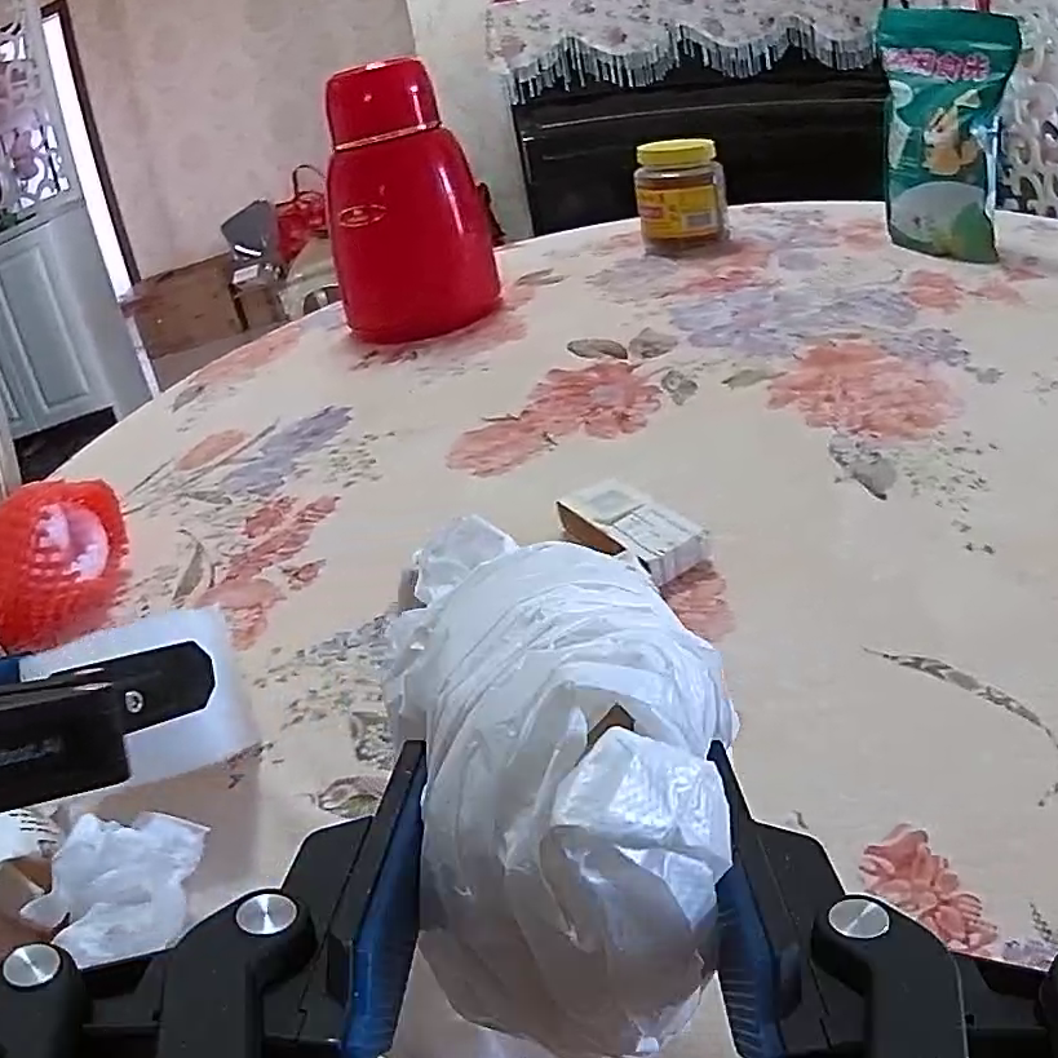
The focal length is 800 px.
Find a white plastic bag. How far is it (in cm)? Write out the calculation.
Location: (569, 712)
Opposite edges: (423, 818), (728, 811)
Size in the image = sqrt((728 - 423)^2 + (818 - 811)^2) = 305 px
Physical size ≈ 3.9 cm
Distance = focal length * physical size / size in the image = 800 * 3.9 / 305 = 10.2 cm
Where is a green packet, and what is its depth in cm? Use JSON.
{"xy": [948, 65], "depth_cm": 55.7}
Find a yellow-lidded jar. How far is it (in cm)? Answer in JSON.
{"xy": [684, 216], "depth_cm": 69.7}
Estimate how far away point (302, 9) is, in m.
3.017
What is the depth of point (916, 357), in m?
0.472
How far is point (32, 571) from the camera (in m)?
0.334
